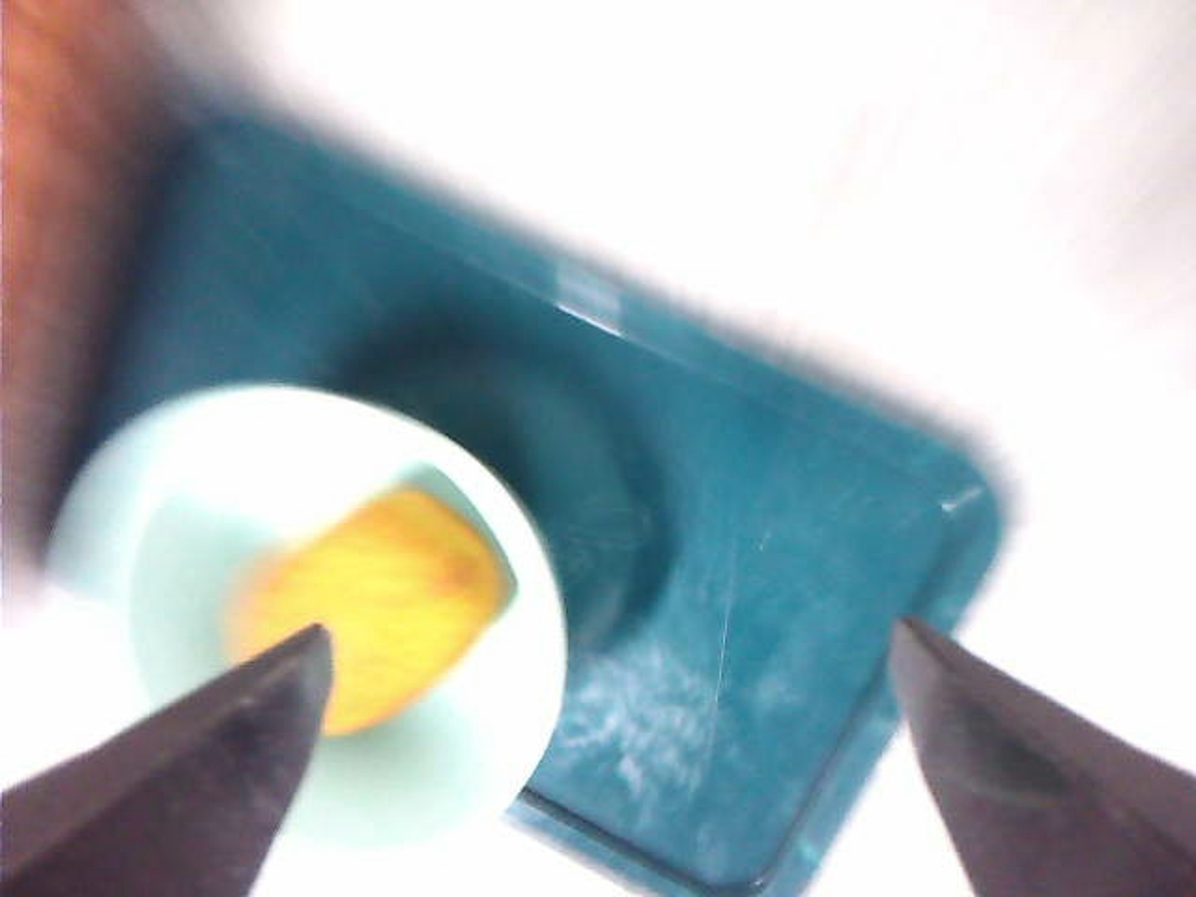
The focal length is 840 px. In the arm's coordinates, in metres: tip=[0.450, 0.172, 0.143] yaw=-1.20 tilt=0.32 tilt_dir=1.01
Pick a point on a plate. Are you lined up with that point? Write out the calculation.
Plate: at (785, 561)
Spot straight below the gripper: (694, 504)
Gap right in the image ≈ 0.026 m
Gap up in the image ≈ -0.016 m
Image right, in the arm's axes = (cos(yaw), sin(yaw)) = (cos(-1.20), sin(-1.20)) = (0.362, -0.932)
Image up, in the arm's axes = (-sin(yaw), cos(yaw)) = (0.932, 0.362)
Move = gap right · image right + gap up · image up = 0.026 · (0.362, -0.932) + (-0.016) · (0.932, 0.362) = (-0.006, -0.030) m
New position = tip + move = (0.450, 0.172) + (-0.006, -0.030) = (0.444, 0.142) m
Length of the move = √((-0.006)² + (-0.030)²) = 0.031 m
Lined up (within 0.02 m)? 0.031 ≥ 0.02, so no
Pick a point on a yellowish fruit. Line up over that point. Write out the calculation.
Yellowish fruit: at (374, 608)
Spot straight below the gripper: (694, 504)
Gap right in the image ≈ -0.074 m
Gap up in the image ≈ -0.021 m
Image right, in the arm's axes = (cos(yaw), sin(yaw)) = (cos(-1.20), sin(-1.20)) = (0.362, -0.932)
Image up, in the arm's axes = (-sin(yaw), cos(yaw)) = (0.932, 0.362)
Move = gap right · image right + gap up · image up = -0.074 · (0.362, -0.932) + (-0.021) · (0.932, 0.362) = (-0.046, 0.061) m
New position = tip + move = (0.450, 0.172) + (-0.046, 0.061) = (0.404, 0.233) m
Length of the move = √((-0.046)² + 0.061²) = 0.076 m
Already lined up (within 0.02 m)? 0.076 ≥ 0.02, so no
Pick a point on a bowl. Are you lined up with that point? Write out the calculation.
Bowl: at (185, 468)
Spot straight below the gripper: (694, 504)
Gap right in the image ≈ -0.124 m
Gap up in the image ≈ 0.013 m
Image right, in the arm's axes = (cos(yaw), sin(yaw)) = (cos(-1.20), sin(-1.20)) = (0.362, -0.932)
Image up, in the arm's axes = (-sin(yaw), cos(yaw)) = (0.932, 0.362)
Move = gap right · image right + gap up · image up = -0.124 · (0.362, -0.932) + 0.013 · (0.932, 0.362) = (-0.033, 0.120) m
New position = tip + move = (0.450, 0.172) + (-0.033, 0.120) = (0.417, 0.292) m
Length of the move = √((-0.033)² + 0.120²) = 0.124 m
Lined up (within 0.02 m)? 0.124 ≥ 0.02, so no
